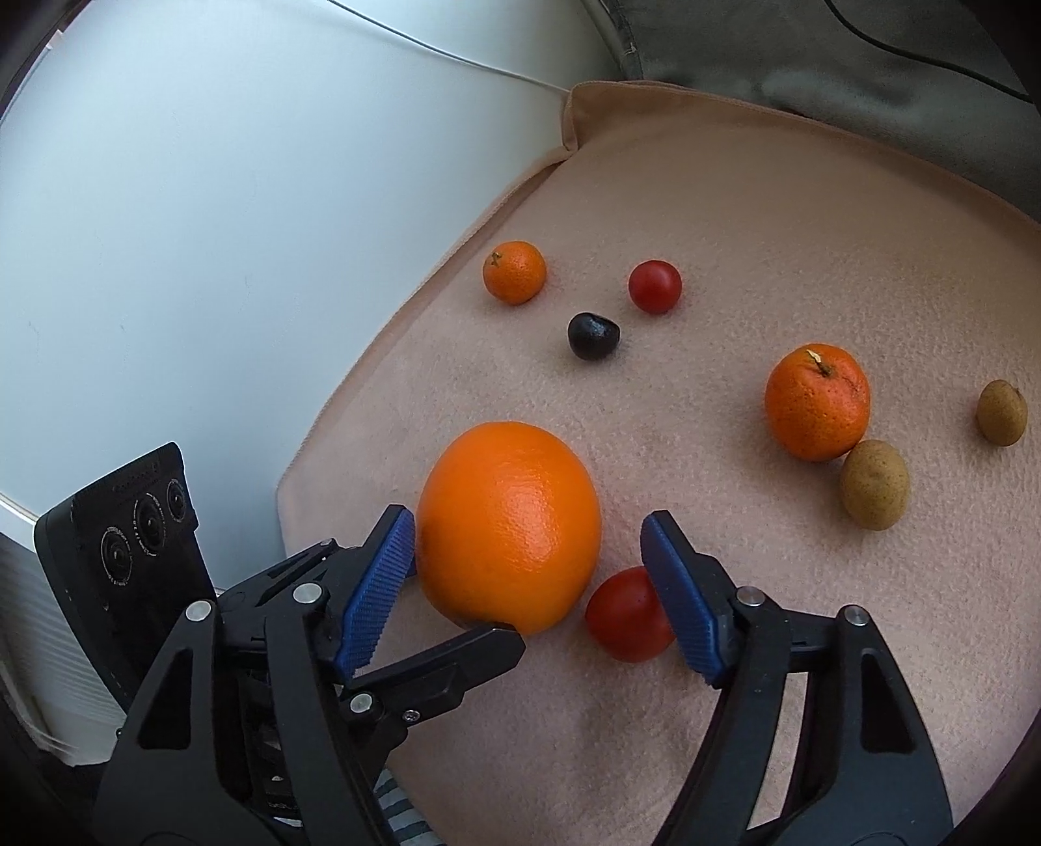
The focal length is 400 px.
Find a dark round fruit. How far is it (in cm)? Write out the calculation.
Location: (594, 336)
Edge pixels: (568, 329), (616, 346)
Apparent size = sqrt((616 - 568)^2 + (346 - 329)^2) = 51 px
Real size ≈ 2.3 cm
Distance = focal length * real size / apparent size = 400 * 2.3 / 51 = 18.0 cm
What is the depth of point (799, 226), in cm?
15.2
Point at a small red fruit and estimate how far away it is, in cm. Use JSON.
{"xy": [656, 286], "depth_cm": 16.6}
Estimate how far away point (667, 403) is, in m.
0.15
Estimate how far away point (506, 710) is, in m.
0.13
